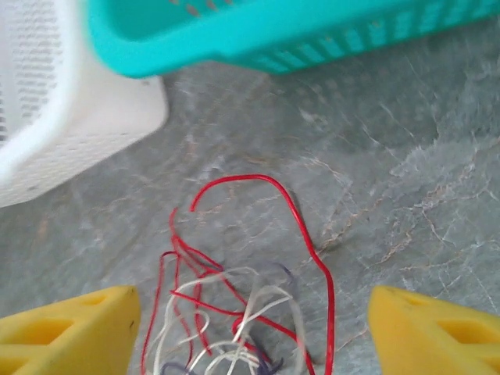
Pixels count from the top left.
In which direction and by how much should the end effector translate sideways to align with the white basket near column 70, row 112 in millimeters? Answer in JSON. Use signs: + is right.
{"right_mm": -78}
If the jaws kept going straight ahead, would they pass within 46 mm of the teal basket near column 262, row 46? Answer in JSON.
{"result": false}
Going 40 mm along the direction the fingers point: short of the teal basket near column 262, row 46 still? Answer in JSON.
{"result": false}
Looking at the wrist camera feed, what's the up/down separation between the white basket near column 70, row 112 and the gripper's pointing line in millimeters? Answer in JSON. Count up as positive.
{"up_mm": 44}
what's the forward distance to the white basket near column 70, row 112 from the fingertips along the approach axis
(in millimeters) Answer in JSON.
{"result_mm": 61}
